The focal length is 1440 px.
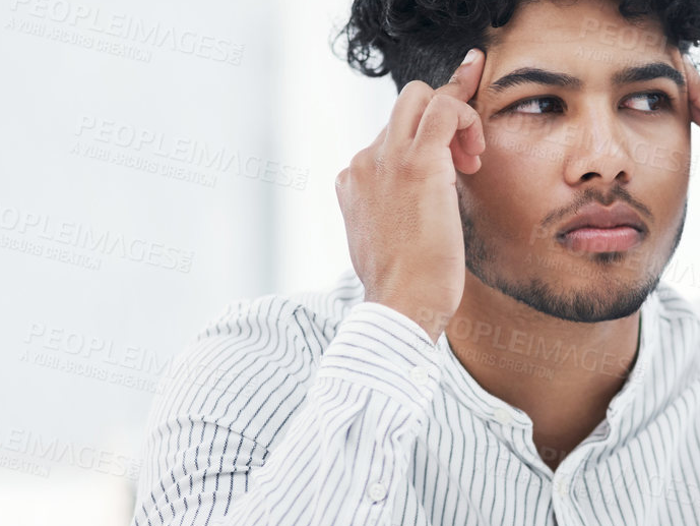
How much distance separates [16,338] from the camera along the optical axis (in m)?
3.52

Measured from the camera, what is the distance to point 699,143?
9.71 ft

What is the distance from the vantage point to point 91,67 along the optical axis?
3.61m

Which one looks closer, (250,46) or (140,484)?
(140,484)

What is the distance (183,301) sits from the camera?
11.8 ft

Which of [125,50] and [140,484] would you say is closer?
[140,484]

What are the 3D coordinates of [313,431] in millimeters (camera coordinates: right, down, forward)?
(-27, 125, 1070)

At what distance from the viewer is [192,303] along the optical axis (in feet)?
11.8

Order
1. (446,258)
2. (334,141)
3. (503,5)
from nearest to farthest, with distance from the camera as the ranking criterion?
(446,258), (503,5), (334,141)

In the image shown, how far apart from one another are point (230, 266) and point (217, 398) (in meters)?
2.43

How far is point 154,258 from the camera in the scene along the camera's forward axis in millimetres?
3596

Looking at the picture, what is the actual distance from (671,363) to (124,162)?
2415 mm

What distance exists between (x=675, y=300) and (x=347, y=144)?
2.03 meters

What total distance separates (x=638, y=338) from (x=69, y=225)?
2.37 metres

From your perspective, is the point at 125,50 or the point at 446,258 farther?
the point at 125,50

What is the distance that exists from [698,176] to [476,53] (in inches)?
61.0

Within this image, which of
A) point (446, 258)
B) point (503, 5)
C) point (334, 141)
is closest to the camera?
point (446, 258)

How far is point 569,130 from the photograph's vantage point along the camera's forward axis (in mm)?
1294

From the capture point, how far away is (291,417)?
4.04 feet

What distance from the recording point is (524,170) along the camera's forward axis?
1.30 m

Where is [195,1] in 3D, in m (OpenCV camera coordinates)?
(-0.37, -0.64, 3.66)

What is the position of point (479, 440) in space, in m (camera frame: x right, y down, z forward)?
(0.11, 0.16, 1.27)

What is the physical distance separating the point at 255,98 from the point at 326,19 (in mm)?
280
